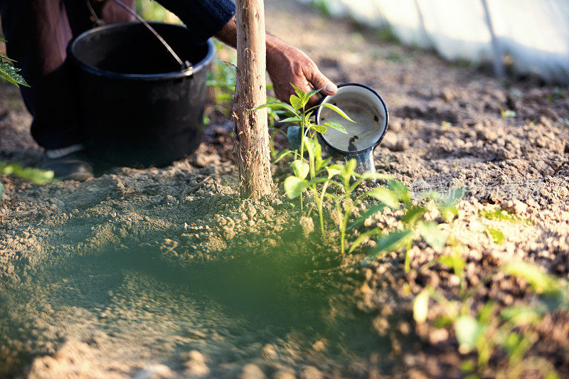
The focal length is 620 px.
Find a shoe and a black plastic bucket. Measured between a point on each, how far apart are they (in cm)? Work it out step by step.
Shoe: pixel (70, 166), depth ≈ 125.1 cm
Black plastic bucket: pixel (140, 92), depth ≈ 117.9 cm
Gap across the image ≈ 21.1 cm
Depth gap = 125.1 - 117.9 = 7.2 cm
Total distance = √(gap across the image² + depth gap²) = √(21.1² + 7.2²) = 22.3 cm
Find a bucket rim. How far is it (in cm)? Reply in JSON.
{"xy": [138, 77], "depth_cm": 115.2}
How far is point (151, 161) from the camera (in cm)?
127.7
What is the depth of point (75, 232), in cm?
106.9
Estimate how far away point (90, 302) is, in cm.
94.6
